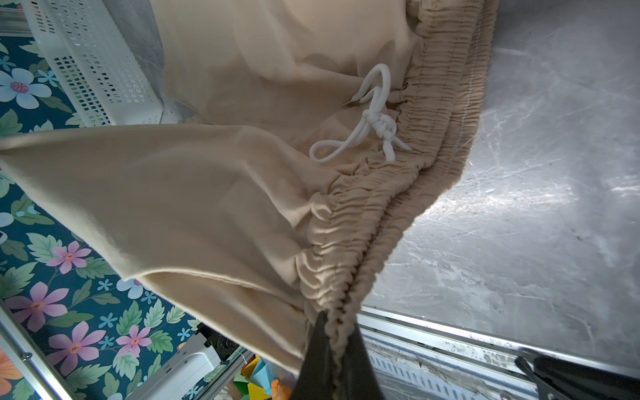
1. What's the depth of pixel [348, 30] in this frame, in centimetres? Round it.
I'd say 19 cm.
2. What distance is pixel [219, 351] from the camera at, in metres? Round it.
About 0.43 m.
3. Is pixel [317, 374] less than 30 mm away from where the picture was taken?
Nope.
